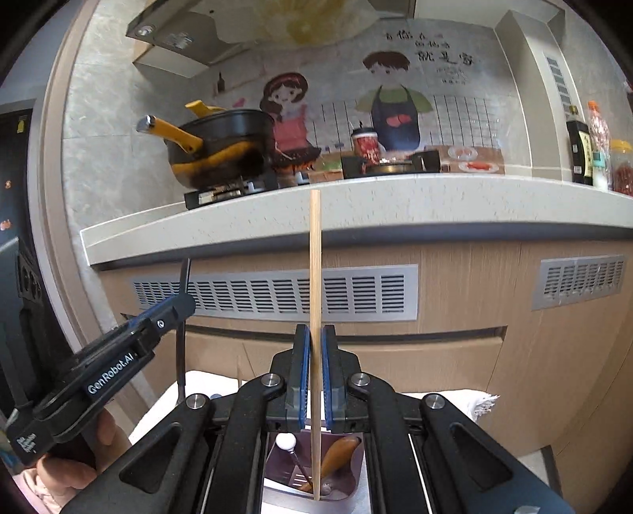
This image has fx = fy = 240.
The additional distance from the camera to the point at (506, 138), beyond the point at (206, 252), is 217 millimeters.
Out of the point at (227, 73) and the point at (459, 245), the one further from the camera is the point at (227, 73).
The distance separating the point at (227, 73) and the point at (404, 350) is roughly 1165 millimeters.
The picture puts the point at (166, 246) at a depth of 351 millimeters.
